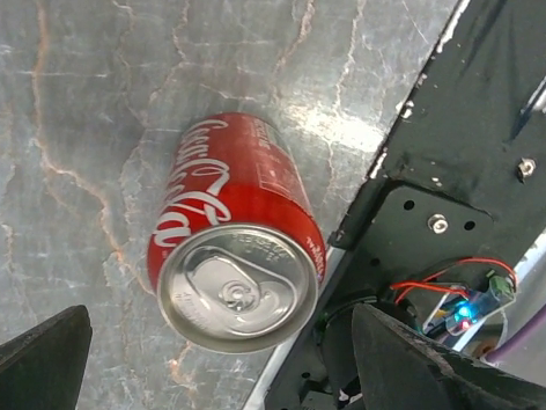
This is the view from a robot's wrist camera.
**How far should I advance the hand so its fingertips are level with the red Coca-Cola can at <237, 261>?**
Something like 1 cm.

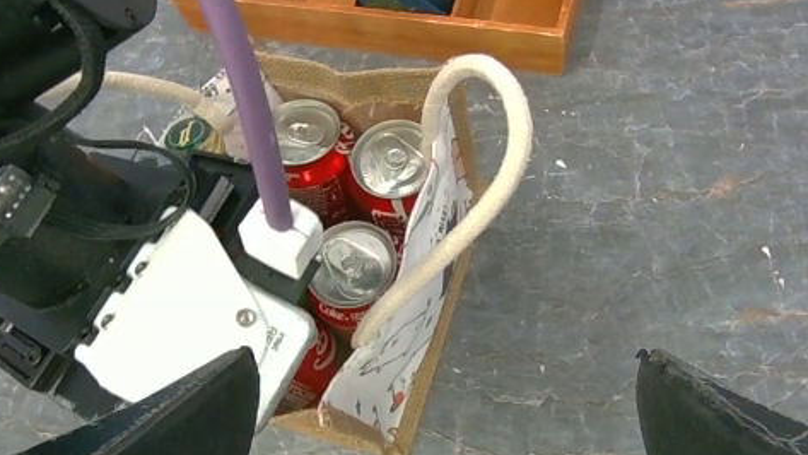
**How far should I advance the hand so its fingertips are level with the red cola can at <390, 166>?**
Something like 23 cm.

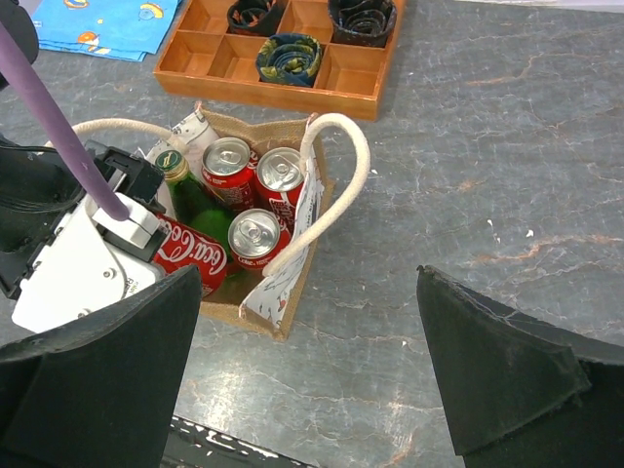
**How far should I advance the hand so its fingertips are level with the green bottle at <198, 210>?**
Something like 18 cm.

